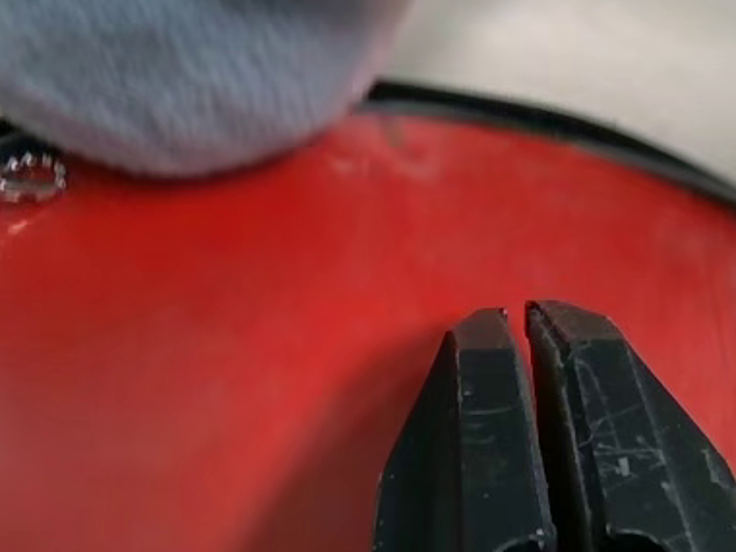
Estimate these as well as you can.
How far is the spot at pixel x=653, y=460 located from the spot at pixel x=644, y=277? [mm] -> 58 millimetres
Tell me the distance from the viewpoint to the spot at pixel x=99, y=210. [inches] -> 5 inches
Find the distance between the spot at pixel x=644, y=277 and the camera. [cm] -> 12 centimetres
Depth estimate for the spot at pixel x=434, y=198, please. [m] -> 0.13 metres
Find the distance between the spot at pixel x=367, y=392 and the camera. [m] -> 0.11 metres
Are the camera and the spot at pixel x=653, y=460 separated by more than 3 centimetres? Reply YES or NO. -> YES
